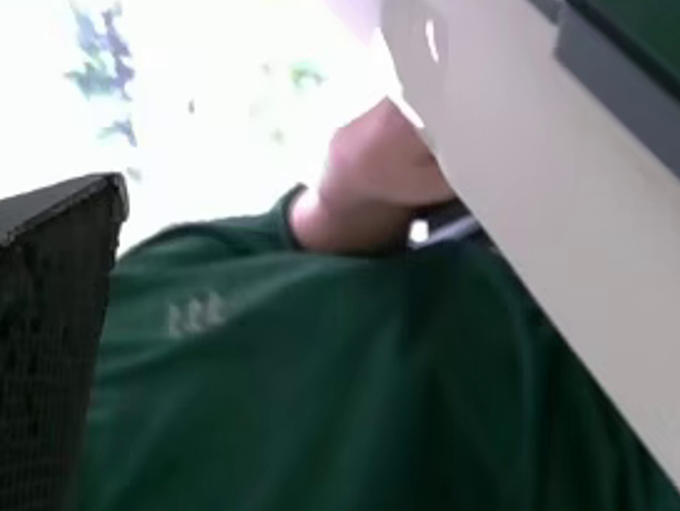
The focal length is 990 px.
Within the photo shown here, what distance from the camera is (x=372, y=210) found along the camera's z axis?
754 millimetres

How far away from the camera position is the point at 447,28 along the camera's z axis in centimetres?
32.5

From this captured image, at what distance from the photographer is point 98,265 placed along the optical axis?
94 mm

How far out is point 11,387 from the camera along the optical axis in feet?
0.243

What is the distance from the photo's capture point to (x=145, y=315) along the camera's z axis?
72.5 cm

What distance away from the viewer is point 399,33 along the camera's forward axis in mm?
374

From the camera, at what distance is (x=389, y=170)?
68.9cm
